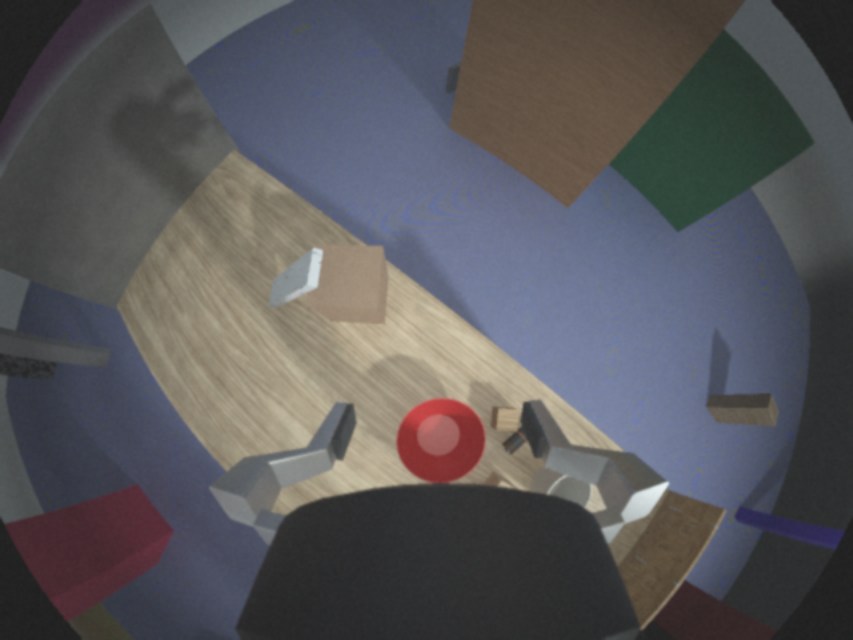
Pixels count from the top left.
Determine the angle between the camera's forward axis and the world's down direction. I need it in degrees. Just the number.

11

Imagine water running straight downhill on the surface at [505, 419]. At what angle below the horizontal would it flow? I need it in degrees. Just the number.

1

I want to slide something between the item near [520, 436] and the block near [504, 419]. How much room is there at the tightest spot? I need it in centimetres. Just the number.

0.9

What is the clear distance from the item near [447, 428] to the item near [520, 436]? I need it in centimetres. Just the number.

5.1

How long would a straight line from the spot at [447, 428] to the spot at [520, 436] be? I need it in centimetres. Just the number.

12.2

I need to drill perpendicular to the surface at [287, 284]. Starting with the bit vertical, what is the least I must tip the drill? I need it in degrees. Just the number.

49

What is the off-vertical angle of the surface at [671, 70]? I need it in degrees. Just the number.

0

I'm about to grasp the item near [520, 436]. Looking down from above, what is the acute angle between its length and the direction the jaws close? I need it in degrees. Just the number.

38

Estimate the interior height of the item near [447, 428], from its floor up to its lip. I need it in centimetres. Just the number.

4.8

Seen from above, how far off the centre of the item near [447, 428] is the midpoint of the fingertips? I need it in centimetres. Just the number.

9.7

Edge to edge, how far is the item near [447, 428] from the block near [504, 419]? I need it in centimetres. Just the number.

2.6

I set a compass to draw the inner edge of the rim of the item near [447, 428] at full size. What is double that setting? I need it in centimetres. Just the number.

13.1

